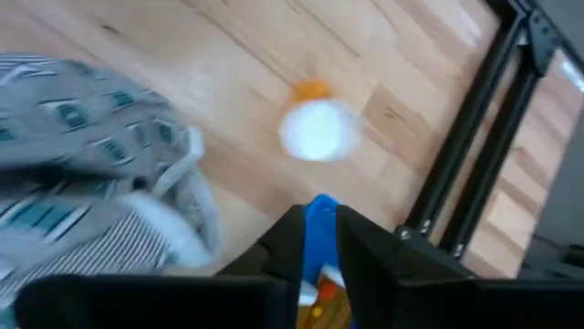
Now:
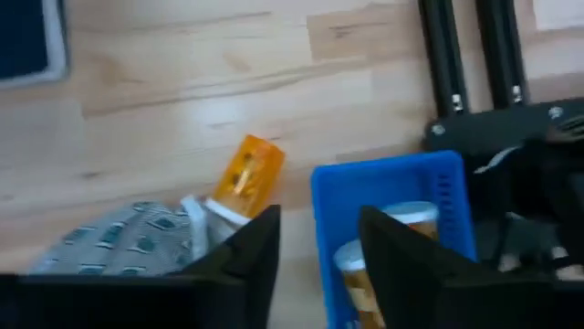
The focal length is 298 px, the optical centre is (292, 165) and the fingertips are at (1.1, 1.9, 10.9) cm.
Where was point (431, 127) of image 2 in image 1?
[400, 230]
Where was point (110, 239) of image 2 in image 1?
[120, 103]
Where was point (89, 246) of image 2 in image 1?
[98, 92]
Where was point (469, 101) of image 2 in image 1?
[432, 231]
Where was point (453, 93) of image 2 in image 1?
[428, 218]
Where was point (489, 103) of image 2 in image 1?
[438, 243]
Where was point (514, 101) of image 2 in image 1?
[454, 254]
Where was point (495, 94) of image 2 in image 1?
[446, 240]
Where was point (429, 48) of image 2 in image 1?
[429, 176]
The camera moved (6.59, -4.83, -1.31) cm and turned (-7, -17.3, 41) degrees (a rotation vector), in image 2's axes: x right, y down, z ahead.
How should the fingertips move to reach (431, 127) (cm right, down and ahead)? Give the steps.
Match in image 1: (400, 230)
Lens distortion: small
With the camera's turn undone = (400, 230) rotated by (7, 17.3, -41) degrees = (517, 67)
Shift in x = 517 - 431 = 86 px
Pixels from centre = 517 - 292 = 225 px
Depth = (focal length * move right - pixels from centre * move ahead) / shift = (298 * 6.59 - 225 * (-1.31)) / 86 = (1963.82 - (-294.75)) / 86 = 2258.57 / 86 = 26.3 cm
Right of the camera = (x - centre x) * depth / focal length = (431 - 292) * 26.3 / 298 = 12.3 cm
Down from the camera = (y - centre y) * depth / focal length = (127 - 165) * 26.3 / 298 = -3.4 cm
From the fingertips = (right, down, depth) - fingertips = (12.3, -3.4, 26.3) - (1.1, 1.9, 10.9) = (11.2, -5.3, 15.4) cm
Would the fingertips close on that exact spot? no
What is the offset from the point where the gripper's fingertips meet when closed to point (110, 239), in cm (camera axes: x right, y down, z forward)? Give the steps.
Match in image 1: (120, 103)
Lens distortion: small
With the camera's turn undone = (120, 103) rotated by (7, 17.3, -41) degrees = (208, 163)
Shift in x = 208 - 110 = 98 px
Pixels from centre = 208 - 292 = -84 px
Depth = (focal length * move right - pixels from centre * move ahead) / shift = (298 * 6.59 - (-84) * (-1.31)) / 98 = (1963.82 - 110.04) / 98 = 1853.78 / 98 = 18.9 cm
Right of the camera ≈ -11.7 cm
Down from the camera ≈ 4.8 cm
From the fingertips = (right, down, depth) - fingertips = (-11.7, 4.8, 18.9) - (1.1, 1.9, 10.9) = (-12.8, 2.9, 8.0) cm
Would the fingertips close on that exact spot? no
